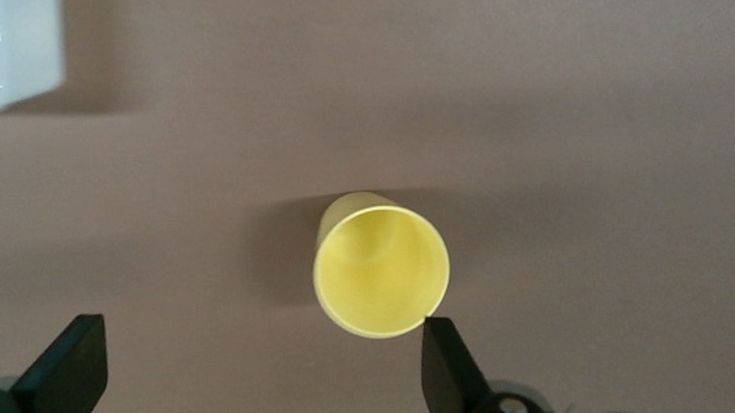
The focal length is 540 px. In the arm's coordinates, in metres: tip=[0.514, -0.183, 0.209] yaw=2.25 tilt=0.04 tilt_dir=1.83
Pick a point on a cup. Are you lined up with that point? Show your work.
Cup: pixel (381, 257)
Where the gripper would land: (271, 201)
Offset right in the picture ~ 0.076 m
Offset up in the picture ~ -0.041 m
Picture right, in the arm's axes = (cos(yaw), sin(yaw)) = (cos(2.25), sin(2.25)) = (-0.628, 0.778)
Picture up, in the arm's axes = (-sin(yaw), cos(yaw)) = (-0.778, -0.628)
Move = offset right * picture right + offset up * picture up = 0.076 * (-0.628, 0.778) + (-0.041) * (-0.778, -0.628) = (-0.016, 0.085) m
Goal = tip + move = (0.514, -0.183) + (-0.016, 0.085) = (0.498, -0.098) m
Distance to move = sqrt((-0.016)**2 + 0.085**2) = 0.086 m
Lined up (within 0.02 m)? 0.086 >= 0.02, so no
